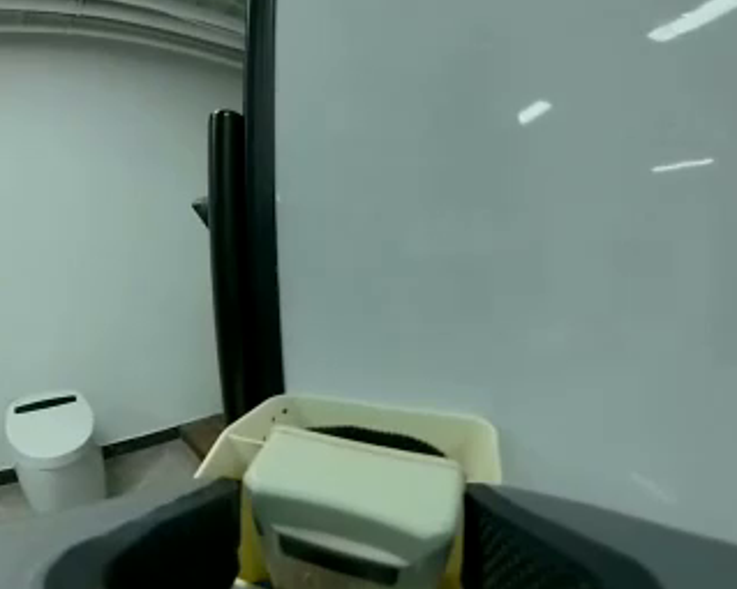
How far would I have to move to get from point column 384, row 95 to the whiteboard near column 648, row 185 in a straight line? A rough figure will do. 13 cm
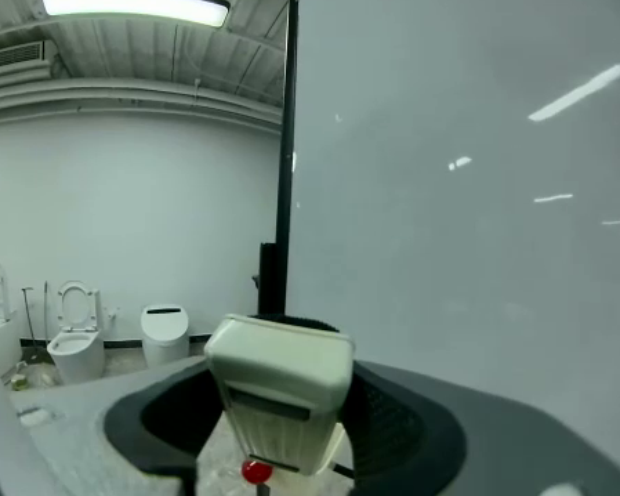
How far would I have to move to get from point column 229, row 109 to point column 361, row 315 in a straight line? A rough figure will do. 238 cm
